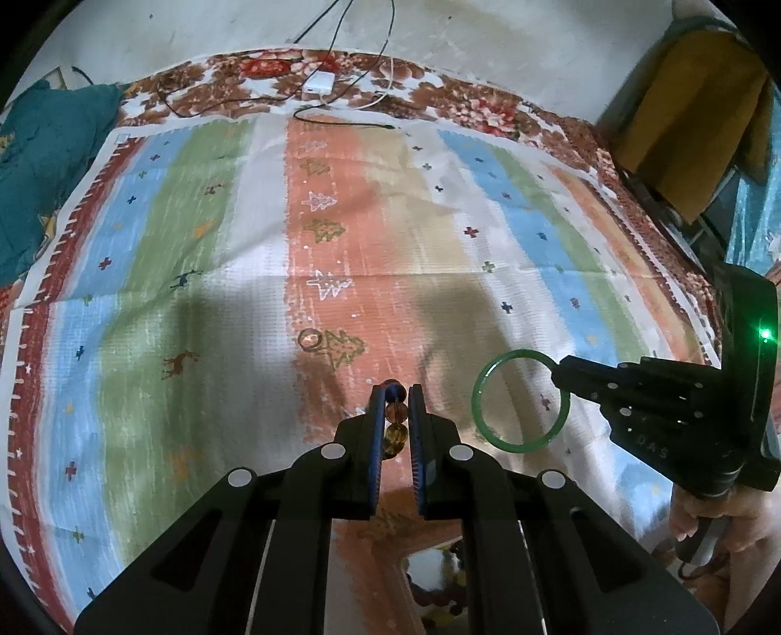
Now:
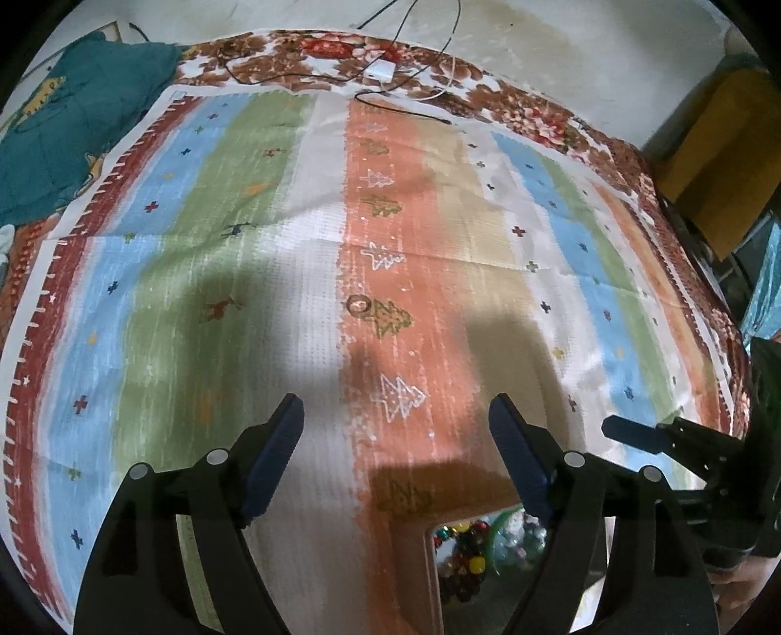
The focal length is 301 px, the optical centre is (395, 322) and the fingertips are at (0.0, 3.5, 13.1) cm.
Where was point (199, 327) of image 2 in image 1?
[163, 383]
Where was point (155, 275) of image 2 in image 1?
[116, 337]
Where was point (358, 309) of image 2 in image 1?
[310, 344]
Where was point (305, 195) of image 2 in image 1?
[248, 230]
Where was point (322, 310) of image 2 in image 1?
[275, 350]
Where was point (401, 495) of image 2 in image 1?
[377, 521]
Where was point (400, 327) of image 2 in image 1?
[354, 356]
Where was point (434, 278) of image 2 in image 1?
[384, 298]
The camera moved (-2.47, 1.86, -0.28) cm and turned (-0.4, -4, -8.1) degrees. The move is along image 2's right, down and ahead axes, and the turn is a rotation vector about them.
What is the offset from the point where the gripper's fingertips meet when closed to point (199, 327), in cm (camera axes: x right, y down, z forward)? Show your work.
Match in image 1: (163, 383)
Lens distortion: too large to triangulate
Depth ≈ 20.1 cm
Right of the camera ≈ -15.5 cm
Down from the camera ≈ 0.3 cm
Offset = (right, down, depth) - fingertips = (-15.5, 0.3, 20.1) - (0.0, 3.5, 13.1) = (-15.5, -3.2, 7.0) cm
Between the fingers? no
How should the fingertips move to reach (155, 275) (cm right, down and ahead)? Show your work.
Match in image 1: (116, 337)
Lens distortion: too large to triangulate
Depth ≈ 20.4 cm
Right of the camera ≈ -21.5 cm
Down from the camera ≈ -4.2 cm
Offset = (right, down, depth) - fingertips = (-21.5, -4.2, 20.4) - (0.0, 3.5, 13.1) = (-21.5, -7.7, 7.3) cm
Between the fingers? no
